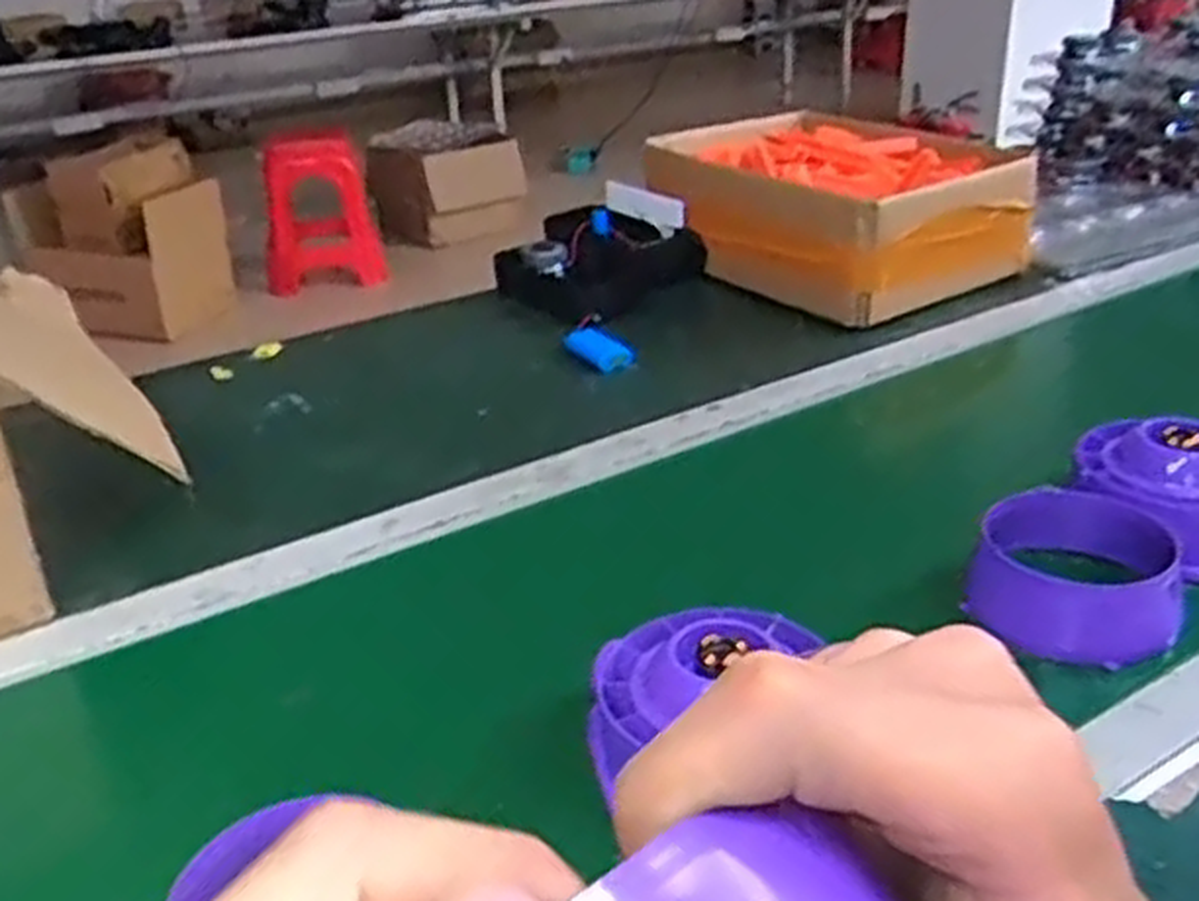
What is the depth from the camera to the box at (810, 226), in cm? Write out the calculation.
Opposite edges: (645, 185), (1031, 250)
True size across the line of sight ≈ 43.9 cm
Apparent size = √((1031 - 645)² + (250 - 185)²) = 391 px
Focal length ≈ 1120 px
Distance from the camera = focal length × true size / apparent size = 1120 × 43.9 / 391 = 125.7 cm
